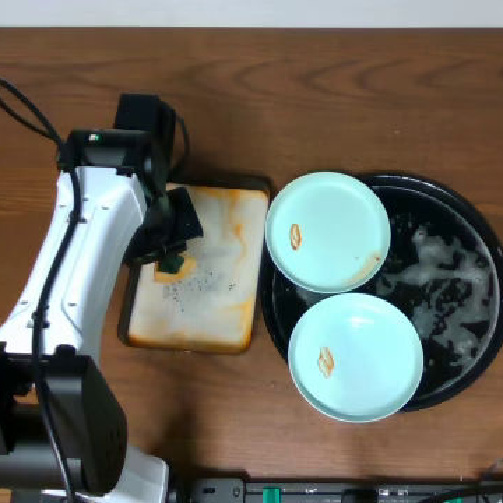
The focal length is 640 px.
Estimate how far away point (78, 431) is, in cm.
43.2
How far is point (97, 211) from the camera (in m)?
0.515
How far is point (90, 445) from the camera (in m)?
0.437
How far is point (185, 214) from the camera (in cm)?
74.0
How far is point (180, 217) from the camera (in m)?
0.738
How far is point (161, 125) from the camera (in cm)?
66.1
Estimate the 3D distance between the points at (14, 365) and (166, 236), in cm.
29.0
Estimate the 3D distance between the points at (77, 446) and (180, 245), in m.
0.341
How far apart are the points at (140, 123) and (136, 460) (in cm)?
32.9
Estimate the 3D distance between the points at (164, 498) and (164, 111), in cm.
41.0
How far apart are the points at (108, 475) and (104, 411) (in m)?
0.052
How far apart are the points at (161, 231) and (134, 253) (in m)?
0.052
